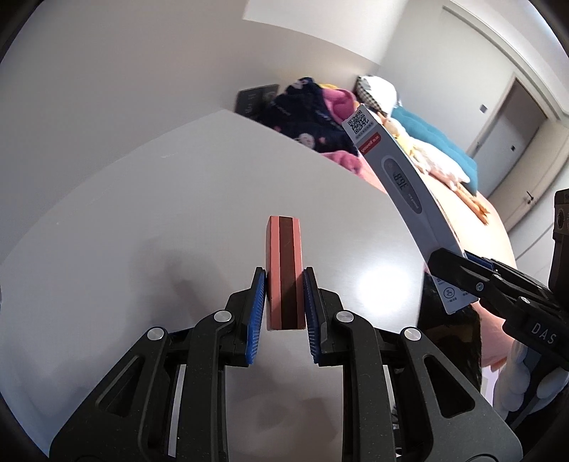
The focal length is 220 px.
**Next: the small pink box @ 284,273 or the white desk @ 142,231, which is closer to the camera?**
The small pink box is in front.

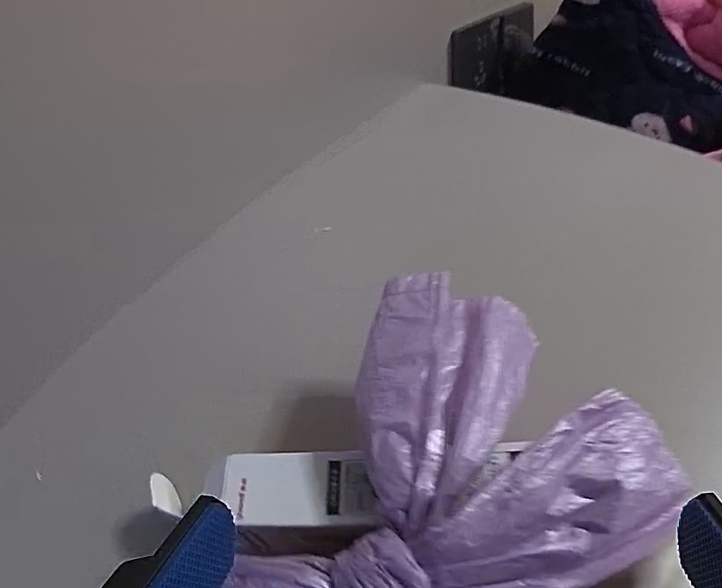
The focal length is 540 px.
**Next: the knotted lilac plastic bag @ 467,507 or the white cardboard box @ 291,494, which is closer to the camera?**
The knotted lilac plastic bag is in front.

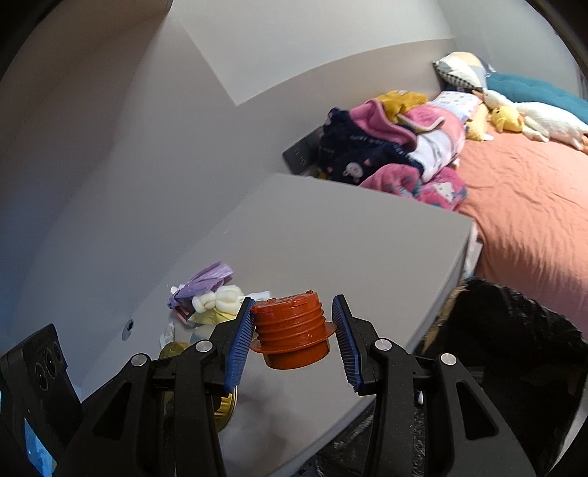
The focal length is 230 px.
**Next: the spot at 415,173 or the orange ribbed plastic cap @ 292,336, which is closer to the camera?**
The orange ribbed plastic cap @ 292,336 is in front.

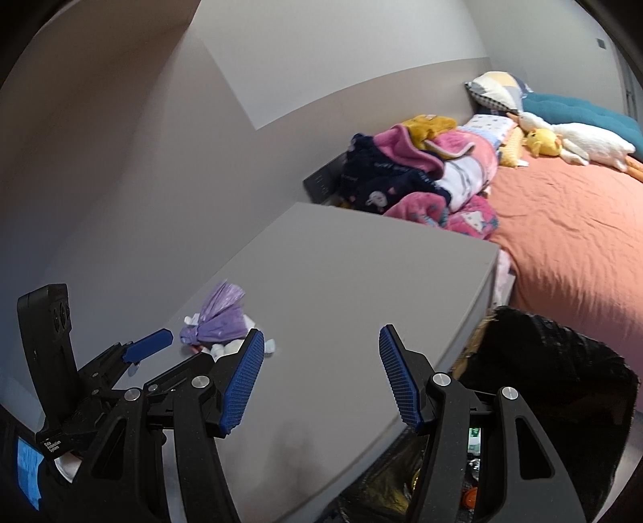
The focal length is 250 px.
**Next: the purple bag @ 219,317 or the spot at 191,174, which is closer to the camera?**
The purple bag @ 219,317 is in front.

